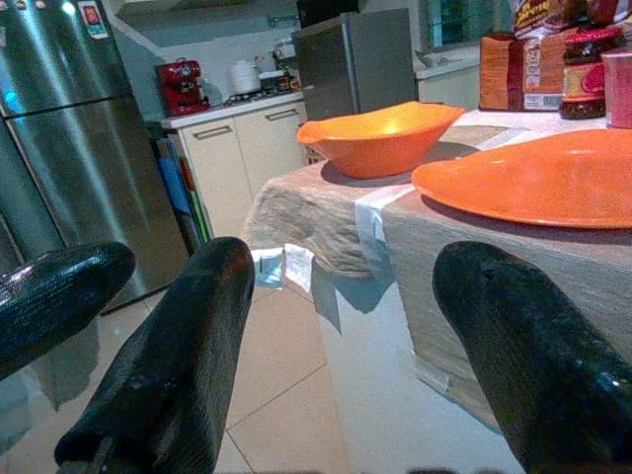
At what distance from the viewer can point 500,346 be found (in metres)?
0.07

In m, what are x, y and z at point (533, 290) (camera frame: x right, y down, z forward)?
(0.040, 0.011, 0.073)

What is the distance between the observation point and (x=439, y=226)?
0.984ft

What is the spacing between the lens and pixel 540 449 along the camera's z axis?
6.4 cm

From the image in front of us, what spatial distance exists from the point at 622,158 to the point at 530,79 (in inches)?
13.18

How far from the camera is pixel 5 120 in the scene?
4.775 feet

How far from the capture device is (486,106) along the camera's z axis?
687mm

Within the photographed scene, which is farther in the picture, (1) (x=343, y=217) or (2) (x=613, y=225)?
(1) (x=343, y=217)

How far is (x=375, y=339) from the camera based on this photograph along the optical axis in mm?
481

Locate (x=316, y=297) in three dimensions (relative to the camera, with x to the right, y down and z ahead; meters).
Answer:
(0.001, 0.094, 0.570)

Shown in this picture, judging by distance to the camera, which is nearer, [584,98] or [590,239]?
[590,239]

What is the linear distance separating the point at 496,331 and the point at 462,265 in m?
0.02

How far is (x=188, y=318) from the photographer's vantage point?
0.07 meters

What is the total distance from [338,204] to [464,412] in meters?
0.23

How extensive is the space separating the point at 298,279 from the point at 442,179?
24.4 centimetres

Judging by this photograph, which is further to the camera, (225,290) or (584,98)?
(584,98)

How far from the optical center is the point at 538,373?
0.06 metres

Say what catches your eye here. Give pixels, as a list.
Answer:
- steel refrigerator (59, 149)
